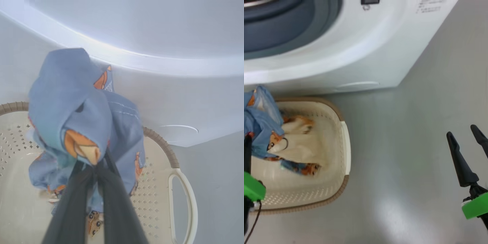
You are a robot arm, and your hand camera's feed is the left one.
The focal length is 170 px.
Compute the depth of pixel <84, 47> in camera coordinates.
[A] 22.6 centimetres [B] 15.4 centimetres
B
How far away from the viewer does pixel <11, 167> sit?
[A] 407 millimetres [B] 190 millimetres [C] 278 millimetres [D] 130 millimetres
C
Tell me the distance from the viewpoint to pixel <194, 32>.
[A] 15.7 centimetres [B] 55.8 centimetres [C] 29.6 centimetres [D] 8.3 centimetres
A
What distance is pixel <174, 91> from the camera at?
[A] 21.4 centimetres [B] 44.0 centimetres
A
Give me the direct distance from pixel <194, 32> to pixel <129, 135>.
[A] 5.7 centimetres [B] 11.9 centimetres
B
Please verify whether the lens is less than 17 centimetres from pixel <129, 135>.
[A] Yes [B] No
A
